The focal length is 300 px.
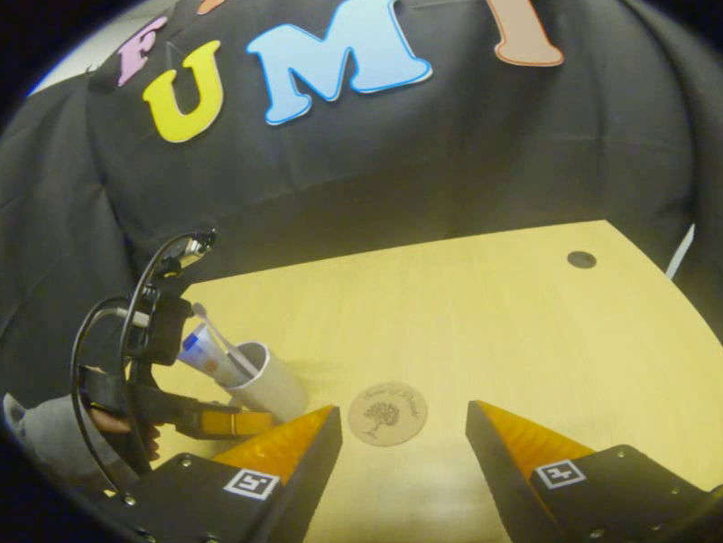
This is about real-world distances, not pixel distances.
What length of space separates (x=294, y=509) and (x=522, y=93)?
0.67 m

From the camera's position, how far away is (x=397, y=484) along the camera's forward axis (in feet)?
0.68

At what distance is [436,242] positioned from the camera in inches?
24.65

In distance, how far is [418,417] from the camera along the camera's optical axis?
273 millimetres

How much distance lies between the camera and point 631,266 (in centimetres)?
36.5

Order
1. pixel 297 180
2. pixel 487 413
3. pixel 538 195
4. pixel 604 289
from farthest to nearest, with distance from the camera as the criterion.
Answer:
1. pixel 297 180
2. pixel 538 195
3. pixel 604 289
4. pixel 487 413

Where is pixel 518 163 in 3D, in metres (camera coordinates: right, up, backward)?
(0.303, 0.254, -0.502)

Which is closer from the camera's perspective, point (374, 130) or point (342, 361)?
point (342, 361)

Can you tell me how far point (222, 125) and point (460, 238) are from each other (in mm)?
647

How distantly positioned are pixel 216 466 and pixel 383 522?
21.9 centimetres

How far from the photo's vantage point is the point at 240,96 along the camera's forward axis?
54.1 cm

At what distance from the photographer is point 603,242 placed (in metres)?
0.45

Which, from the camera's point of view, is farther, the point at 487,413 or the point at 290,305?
the point at 290,305

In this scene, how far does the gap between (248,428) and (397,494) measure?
0.16 meters

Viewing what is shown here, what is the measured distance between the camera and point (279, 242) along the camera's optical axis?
74.0cm

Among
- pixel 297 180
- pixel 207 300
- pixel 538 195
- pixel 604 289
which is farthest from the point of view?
pixel 207 300

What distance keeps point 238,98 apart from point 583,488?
32.09 inches

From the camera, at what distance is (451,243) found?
60.2cm

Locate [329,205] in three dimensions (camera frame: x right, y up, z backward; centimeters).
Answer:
(-7.1, 16.8, -65.0)

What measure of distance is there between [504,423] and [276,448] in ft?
0.32

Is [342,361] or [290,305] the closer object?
[342,361]

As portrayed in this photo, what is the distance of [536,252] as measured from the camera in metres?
0.48

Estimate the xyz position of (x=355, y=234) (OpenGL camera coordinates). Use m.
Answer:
(-0.015, 0.098, -0.678)
